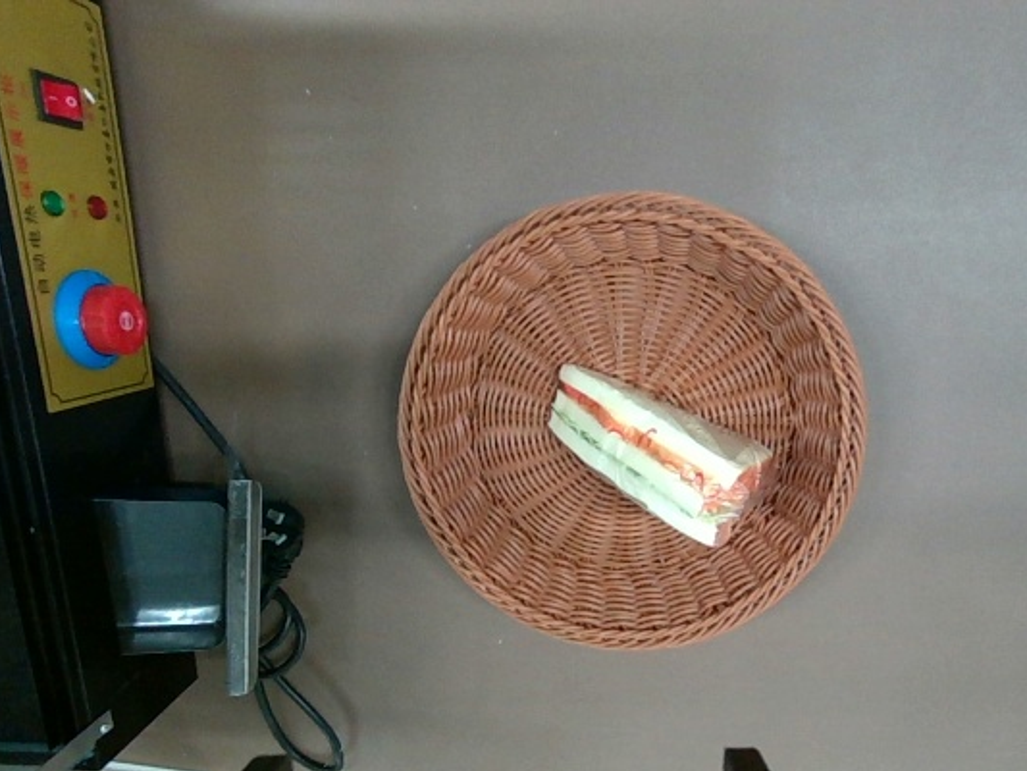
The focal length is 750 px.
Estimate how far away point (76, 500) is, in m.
0.445
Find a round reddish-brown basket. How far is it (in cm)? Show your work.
Location: (656, 290)
Edges: (399, 420), (864, 420)
Size in pixels = 864 - 399 = 465 px
True size: about 29.0 cm
Distance = focal length * true size / size in pixels = 750 * 29.0 / 465 = 46.8 cm
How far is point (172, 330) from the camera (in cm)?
51.6
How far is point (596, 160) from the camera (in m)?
0.477
